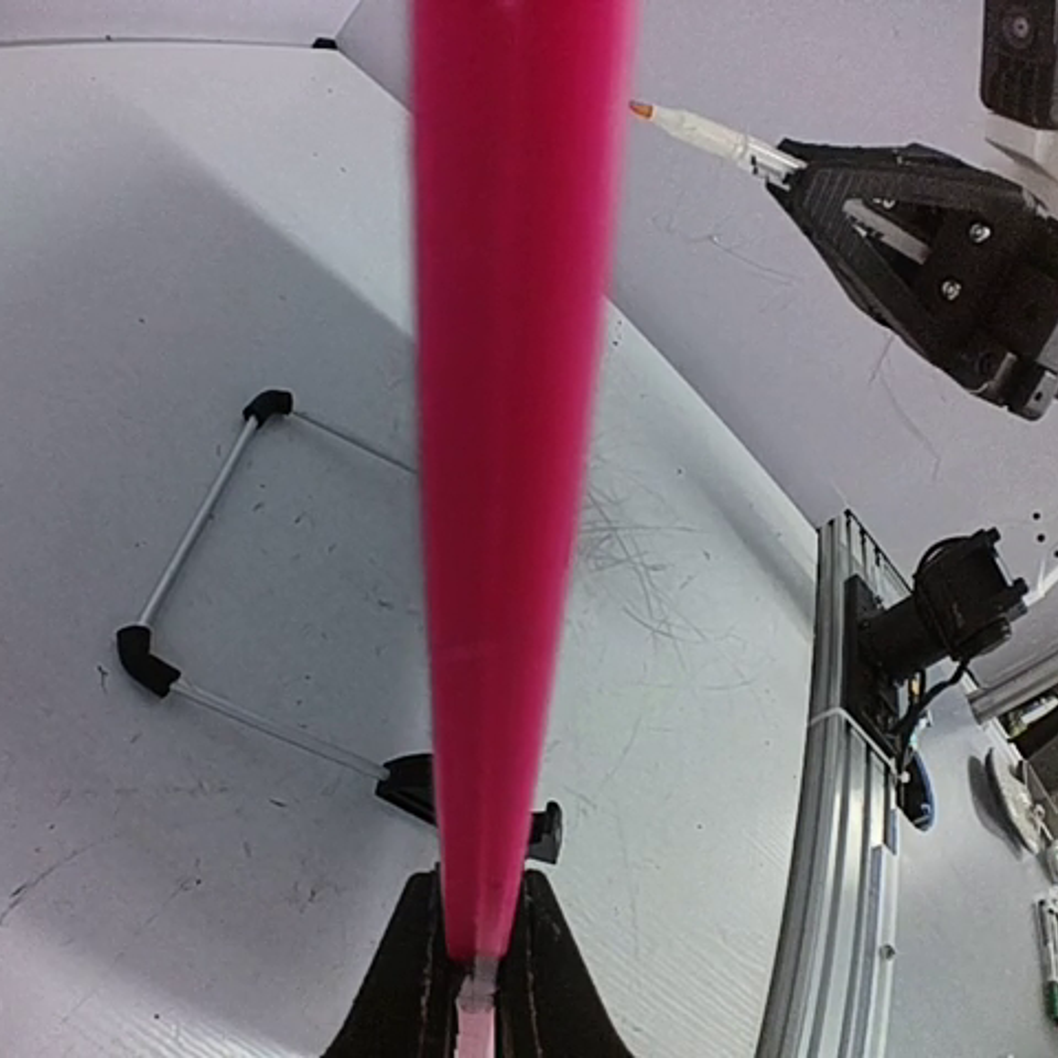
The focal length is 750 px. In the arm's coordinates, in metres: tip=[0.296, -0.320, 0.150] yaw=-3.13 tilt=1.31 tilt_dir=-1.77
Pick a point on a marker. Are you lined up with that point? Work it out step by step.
Marker: pixel (754, 155)
Spot straight below the gripper: (183, 985)
Error right in the image ~ 0.035 m
Error up in the image ~ 0.174 m
Image right, in the arm's axes = (cos(yaw), sin(yaw)) = (cos(-3.13), sin(-3.13)) = (-1.000, -0.012)
Image up, in the arm's axes = (-sin(yaw), cos(yaw)) = (0.012, -1.000)
Move = error right * image right + error up * image up = 0.035 * (-1.000, -0.012) + 0.174 * (0.012, -1.000) = (-0.033, -0.174) m
Target = tip + move = (0.296, -0.320) + (-0.033, -0.174) = (0.263, -0.494) m
Length of the move = sqrt((-0.033)**2 + (-0.174)**2) = 0.177 m
Lined up (within 0.02 m)? 0.177 >= 0.02, so no
